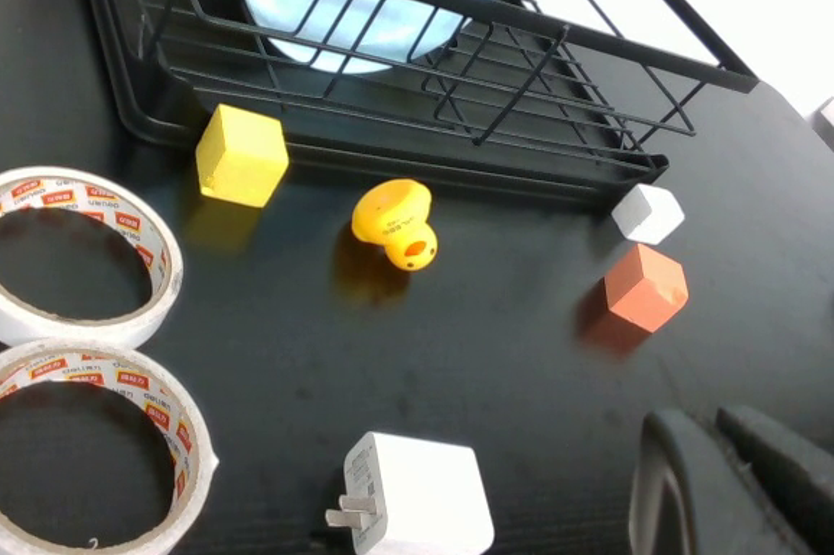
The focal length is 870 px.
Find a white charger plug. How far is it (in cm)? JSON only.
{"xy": [419, 502], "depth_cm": 34.9}
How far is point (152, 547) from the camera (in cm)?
29.8
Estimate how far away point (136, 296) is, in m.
0.39
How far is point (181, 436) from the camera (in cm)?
33.9
